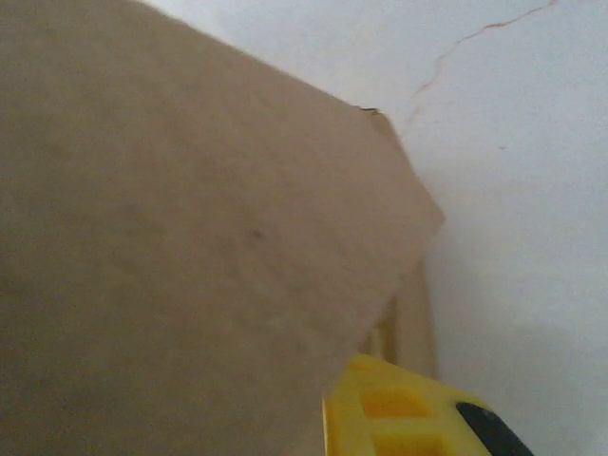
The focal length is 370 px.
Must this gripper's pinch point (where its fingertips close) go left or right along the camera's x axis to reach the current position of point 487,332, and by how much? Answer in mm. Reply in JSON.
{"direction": "right", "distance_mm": 68}

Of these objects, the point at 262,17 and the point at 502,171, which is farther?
the point at 262,17

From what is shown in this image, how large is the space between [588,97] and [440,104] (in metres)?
0.056

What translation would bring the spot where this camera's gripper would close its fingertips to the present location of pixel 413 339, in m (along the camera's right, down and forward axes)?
(0.040, 0.008, 0.044)

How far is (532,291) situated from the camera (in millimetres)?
135

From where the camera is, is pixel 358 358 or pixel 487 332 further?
pixel 487 332

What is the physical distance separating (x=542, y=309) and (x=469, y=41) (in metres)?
0.126

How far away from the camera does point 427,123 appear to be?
0.572ft

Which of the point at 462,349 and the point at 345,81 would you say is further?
the point at 345,81

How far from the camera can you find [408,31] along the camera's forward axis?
0.194 meters

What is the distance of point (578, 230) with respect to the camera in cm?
13.4

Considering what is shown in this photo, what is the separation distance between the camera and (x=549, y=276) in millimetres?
134

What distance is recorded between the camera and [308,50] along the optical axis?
0.739 ft

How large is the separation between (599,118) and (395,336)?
114mm

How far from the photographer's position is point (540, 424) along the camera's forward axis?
0.404ft

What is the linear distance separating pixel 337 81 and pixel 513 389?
0.168m

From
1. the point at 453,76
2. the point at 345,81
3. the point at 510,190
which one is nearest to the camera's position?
the point at 510,190

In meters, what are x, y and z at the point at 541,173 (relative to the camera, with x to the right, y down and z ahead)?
(0.094, -0.021, 0.145)

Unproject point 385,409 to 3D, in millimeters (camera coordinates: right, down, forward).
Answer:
(16, 35, 71)

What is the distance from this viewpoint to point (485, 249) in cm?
14.7

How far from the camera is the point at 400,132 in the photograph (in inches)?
7.07

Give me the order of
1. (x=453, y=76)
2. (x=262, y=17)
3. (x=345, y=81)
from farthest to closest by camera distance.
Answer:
(x=262, y=17), (x=345, y=81), (x=453, y=76)

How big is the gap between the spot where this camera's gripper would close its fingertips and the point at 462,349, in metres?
0.076

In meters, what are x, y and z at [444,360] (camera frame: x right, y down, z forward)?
(0.054, 0.051, 0.142)

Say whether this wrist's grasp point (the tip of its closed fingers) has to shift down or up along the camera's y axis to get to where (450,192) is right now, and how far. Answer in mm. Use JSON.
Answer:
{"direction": "up", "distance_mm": 49}

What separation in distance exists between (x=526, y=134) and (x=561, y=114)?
1.4 centimetres
